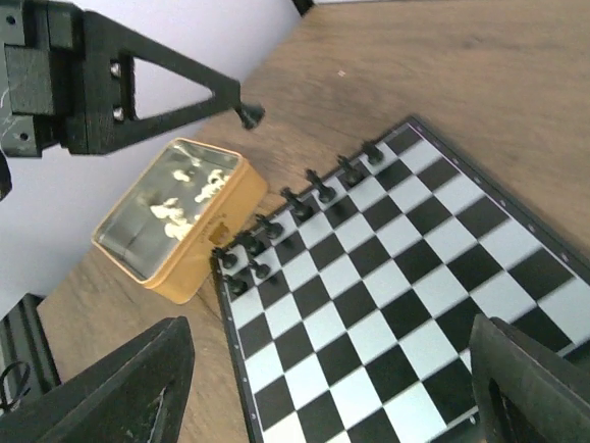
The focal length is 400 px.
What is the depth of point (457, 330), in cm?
28.0
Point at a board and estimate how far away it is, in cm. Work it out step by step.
Position in the image: (350, 340)
Endpoints: (246, 421), (537, 219)
Size in the image = sqrt((537 - 246)^2 + (421 - 219)^2) = 354 px
Real size: about 27.7 cm
Distance = focal length * real size / size in the image = 400 * 27.7 / 354 = 31.3 cm
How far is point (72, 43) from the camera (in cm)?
17.0
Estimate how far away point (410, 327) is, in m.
0.298
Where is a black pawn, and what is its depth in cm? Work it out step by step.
Position in the image: (327, 193)
Endpoints: (306, 173), (332, 199)
Size in the image = sqrt((332 - 306)^2 + (199 - 173)^2) = 37 px
Real size: about 3.9 cm
Distance = focal length * real size / size in the image = 400 * 3.9 / 37 = 42.2 cm
